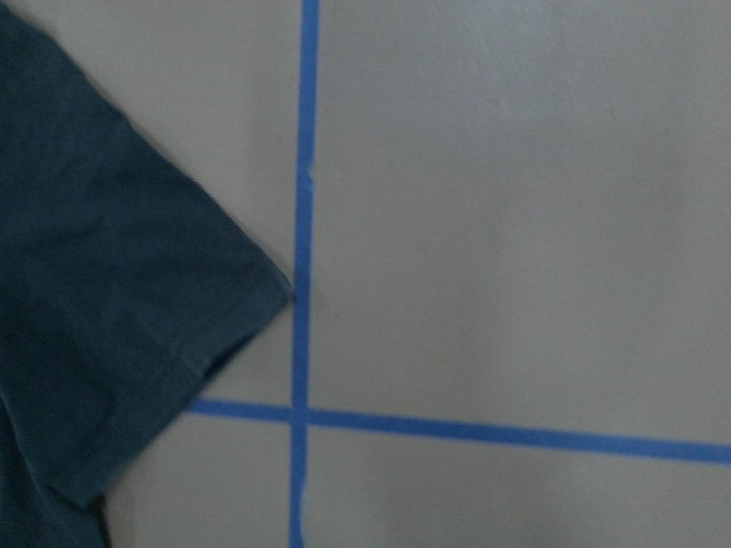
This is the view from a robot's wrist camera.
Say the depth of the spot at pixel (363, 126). Depth: 283 millimeters.
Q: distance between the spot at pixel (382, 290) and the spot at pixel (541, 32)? Close to 154 millimeters.
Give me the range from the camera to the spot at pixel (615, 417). It's 268 millimeters away.
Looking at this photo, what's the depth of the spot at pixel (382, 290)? I'd say 285 millimeters.
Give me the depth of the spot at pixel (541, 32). Its depth is about 265 millimeters.
